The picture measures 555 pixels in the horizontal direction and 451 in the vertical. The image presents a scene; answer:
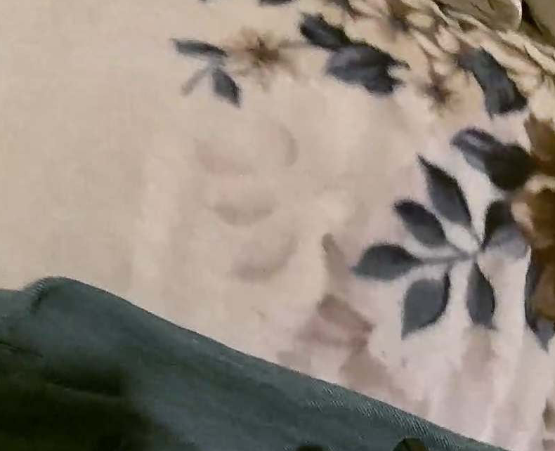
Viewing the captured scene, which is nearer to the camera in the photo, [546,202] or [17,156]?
[17,156]

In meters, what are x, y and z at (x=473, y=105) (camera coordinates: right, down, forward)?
(0.093, -0.062, 0.188)

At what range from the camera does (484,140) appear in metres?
0.18

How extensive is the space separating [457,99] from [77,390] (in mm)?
196

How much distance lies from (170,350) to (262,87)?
0.11 meters

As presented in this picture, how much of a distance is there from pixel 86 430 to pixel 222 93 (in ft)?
0.42

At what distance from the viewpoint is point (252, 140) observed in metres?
0.16

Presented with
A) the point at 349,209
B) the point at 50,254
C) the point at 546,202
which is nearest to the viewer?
the point at 50,254

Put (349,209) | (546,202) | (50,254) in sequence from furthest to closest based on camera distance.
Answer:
(546,202), (349,209), (50,254)

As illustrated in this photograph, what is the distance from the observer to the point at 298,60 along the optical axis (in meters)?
0.17

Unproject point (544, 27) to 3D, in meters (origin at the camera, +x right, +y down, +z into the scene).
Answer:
(0.172, -0.142, 0.223)

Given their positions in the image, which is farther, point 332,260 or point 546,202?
point 546,202

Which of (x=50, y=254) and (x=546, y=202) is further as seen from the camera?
(x=546, y=202)

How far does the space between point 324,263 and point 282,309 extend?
0.88 inches

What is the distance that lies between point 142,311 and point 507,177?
16.4 cm

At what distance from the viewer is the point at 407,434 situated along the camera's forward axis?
0.13 meters

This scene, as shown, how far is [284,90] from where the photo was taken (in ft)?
0.55

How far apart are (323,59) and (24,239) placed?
0.14 meters

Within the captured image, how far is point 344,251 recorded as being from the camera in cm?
15.3

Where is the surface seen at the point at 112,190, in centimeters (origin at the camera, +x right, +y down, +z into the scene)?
(-5.7, -1.4, 14.4)

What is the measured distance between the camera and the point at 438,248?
16.1 centimetres

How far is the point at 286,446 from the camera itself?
0.12 meters

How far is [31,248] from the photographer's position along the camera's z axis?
0.13 m
